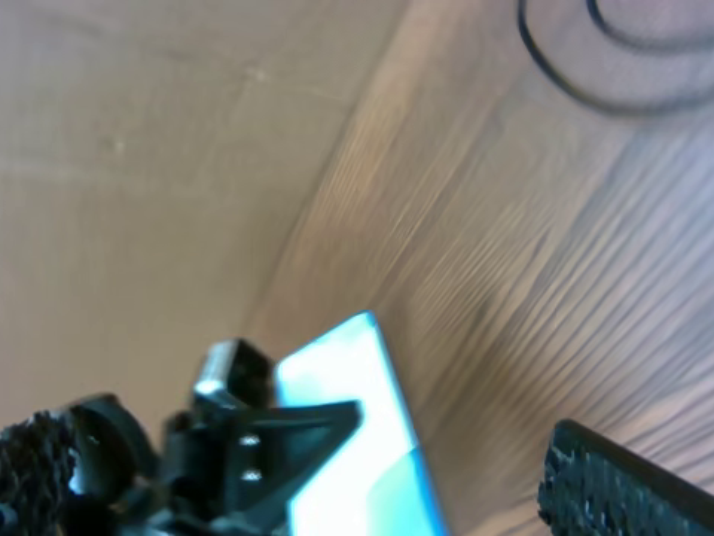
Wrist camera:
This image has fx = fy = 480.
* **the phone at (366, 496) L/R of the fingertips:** right
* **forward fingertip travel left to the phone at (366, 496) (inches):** 4
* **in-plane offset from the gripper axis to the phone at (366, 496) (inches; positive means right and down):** [1, 5]
